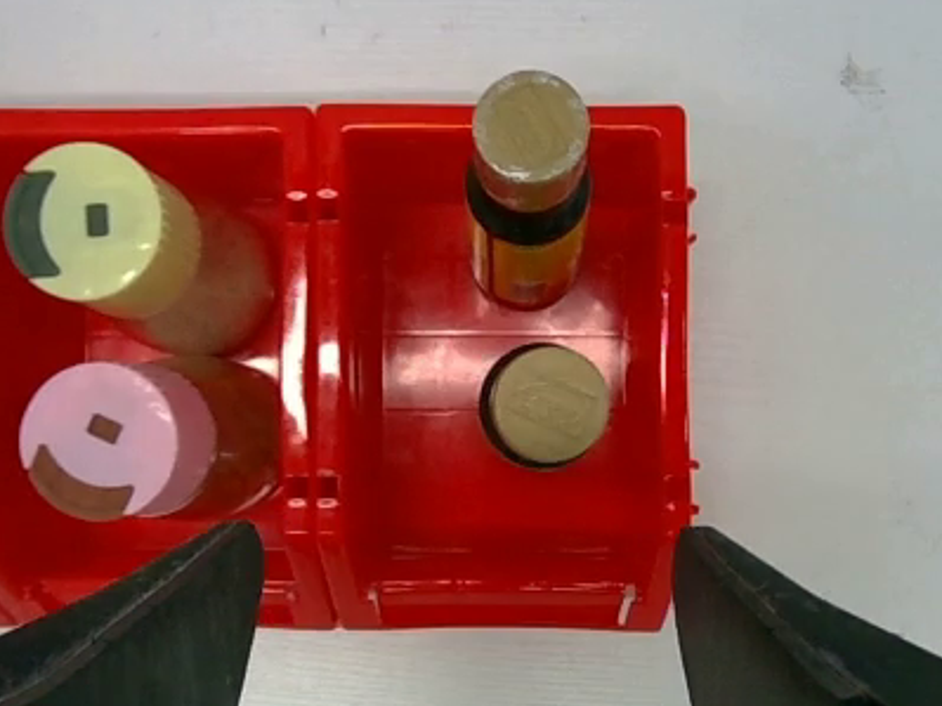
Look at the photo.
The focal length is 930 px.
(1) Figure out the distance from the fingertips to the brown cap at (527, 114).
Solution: Approx. 116 millimeters
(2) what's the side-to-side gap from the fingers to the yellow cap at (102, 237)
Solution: Left: 110 millimeters
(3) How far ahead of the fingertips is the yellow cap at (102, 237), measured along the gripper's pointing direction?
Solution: Approx. 129 millimeters
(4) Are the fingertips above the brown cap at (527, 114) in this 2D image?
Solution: No
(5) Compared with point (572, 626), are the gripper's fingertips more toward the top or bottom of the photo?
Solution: Top
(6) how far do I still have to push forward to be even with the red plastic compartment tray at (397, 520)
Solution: Approx. 124 millimeters
